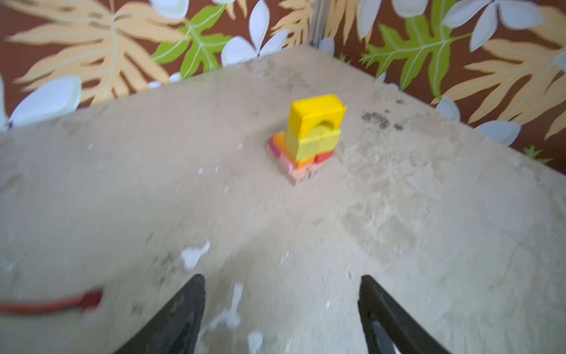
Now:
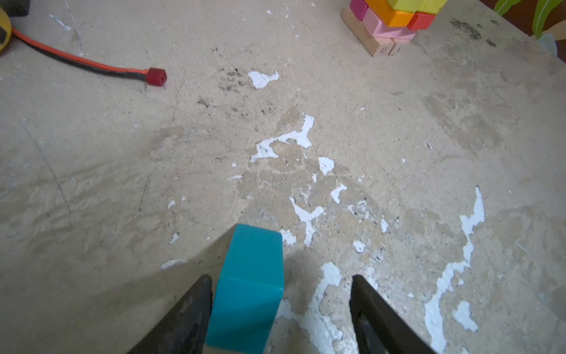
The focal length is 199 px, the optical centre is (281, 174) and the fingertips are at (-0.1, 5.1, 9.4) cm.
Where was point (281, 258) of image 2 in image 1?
out of view
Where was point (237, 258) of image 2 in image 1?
out of view
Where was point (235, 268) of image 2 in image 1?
out of view
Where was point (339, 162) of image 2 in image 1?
[267, 334]
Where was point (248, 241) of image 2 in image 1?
out of view
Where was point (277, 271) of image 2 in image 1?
out of view
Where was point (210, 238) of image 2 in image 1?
out of view
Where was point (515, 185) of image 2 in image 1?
[433, 290]
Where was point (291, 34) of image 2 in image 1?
[221, 189]
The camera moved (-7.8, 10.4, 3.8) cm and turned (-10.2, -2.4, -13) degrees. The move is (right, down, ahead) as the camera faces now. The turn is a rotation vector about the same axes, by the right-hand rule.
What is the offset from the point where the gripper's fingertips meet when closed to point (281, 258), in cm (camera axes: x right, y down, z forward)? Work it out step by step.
Same point in image 1: out of view, so can't triangulate
Estimated depth ~ 9.9 cm
Right of the camera ~ 0.0 cm
Down from the camera ~ 3.9 cm
Offset = (right, down, depth) - fingertips = (0.0, 3.9, 9.9) - (-0.1, 5.1, 9.4) = (0.1, -1.2, 0.5) cm
Between the fingers? maybe
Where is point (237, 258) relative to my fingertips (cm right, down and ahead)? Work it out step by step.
Same point in image 1: out of view, so can't triangulate
Estimated depth ~ 9.3 cm
Right of the camera ~ -2.1 cm
Down from the camera ~ 3.7 cm
Offset = (right, down, depth) - fingertips = (-2.1, 3.7, 9.3) - (-0.1, 5.1, 9.4) = (-2.0, -1.4, -0.1) cm
Between the fingers? maybe
